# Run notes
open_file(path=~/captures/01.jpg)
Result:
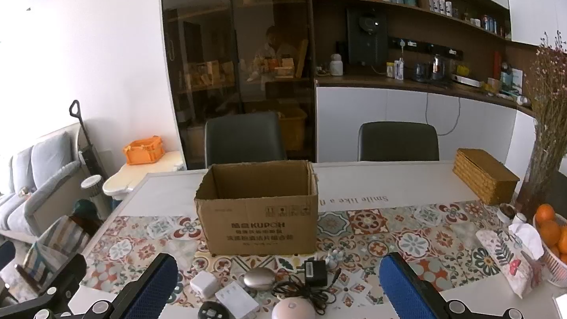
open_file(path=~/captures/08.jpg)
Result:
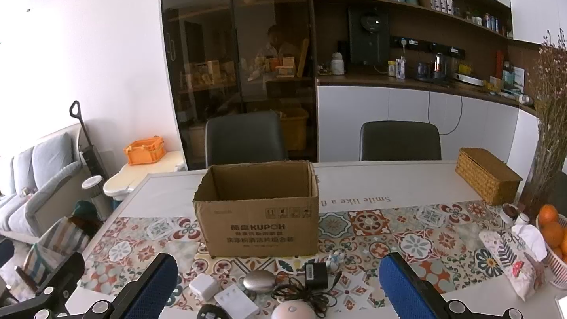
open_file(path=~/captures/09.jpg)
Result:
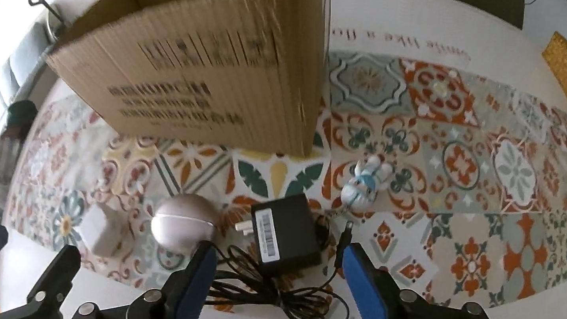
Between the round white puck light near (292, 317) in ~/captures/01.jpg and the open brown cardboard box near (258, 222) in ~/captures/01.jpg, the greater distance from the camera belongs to the open brown cardboard box.
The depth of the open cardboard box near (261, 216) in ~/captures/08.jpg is 44.5 cm.
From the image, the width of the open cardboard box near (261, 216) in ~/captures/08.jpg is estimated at 23.2 cm.
